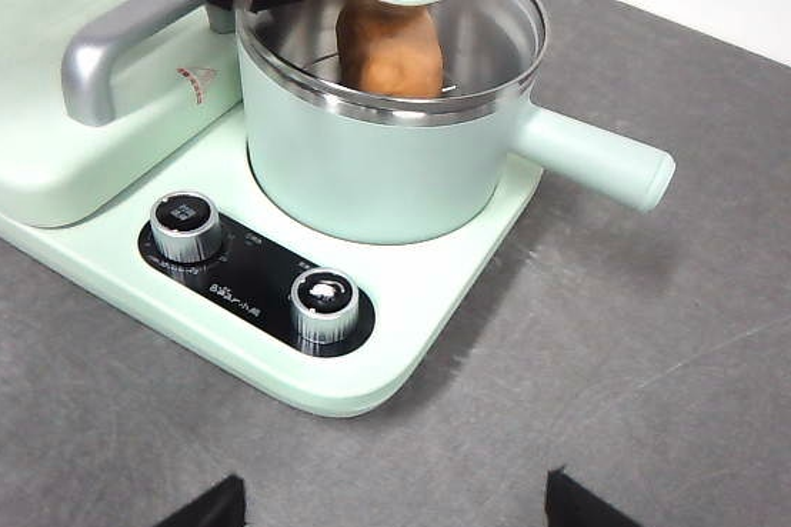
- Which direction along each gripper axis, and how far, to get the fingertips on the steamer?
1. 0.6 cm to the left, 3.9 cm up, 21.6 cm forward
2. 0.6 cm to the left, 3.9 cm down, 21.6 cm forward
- 1.
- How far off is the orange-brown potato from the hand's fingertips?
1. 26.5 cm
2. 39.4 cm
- 1.
